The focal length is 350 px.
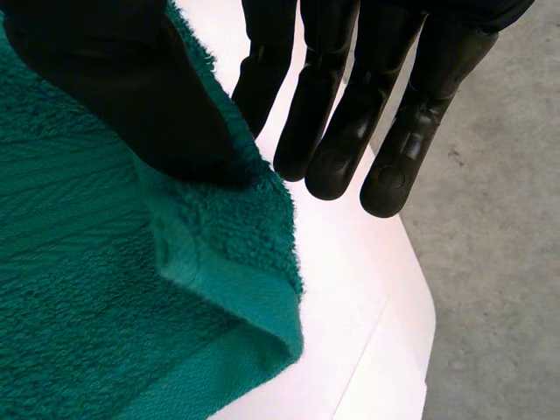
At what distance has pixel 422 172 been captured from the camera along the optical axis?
52.2cm

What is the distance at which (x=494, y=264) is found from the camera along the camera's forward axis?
0.506 meters

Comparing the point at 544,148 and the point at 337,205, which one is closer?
the point at 337,205

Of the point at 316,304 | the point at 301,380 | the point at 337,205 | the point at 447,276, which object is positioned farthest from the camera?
the point at 447,276

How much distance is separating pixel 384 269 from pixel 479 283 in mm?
207

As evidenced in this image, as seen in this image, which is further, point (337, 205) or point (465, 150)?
point (465, 150)

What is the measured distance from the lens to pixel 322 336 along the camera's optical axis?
27.2 cm

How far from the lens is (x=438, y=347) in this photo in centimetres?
58.6

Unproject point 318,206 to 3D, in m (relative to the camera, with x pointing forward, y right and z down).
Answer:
(0.337, 0.041, 0.000)

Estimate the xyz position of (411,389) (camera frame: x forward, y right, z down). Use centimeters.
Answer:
(37.7, 14.9, 20.2)

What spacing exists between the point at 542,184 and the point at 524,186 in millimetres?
20

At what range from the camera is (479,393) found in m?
0.571

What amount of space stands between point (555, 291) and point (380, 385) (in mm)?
335

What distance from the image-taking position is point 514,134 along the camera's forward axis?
45.0 centimetres

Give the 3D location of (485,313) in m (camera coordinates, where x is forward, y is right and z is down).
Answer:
(0.533, 0.325, 0.166)

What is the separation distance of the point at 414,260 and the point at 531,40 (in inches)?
12.88

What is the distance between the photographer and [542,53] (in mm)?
414

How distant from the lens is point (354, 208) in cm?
41.1

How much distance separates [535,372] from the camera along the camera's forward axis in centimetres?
52.0

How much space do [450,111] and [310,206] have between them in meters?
0.294

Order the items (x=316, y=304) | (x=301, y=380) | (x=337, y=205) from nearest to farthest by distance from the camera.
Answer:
(x=301, y=380) → (x=316, y=304) → (x=337, y=205)

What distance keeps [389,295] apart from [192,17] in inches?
13.96
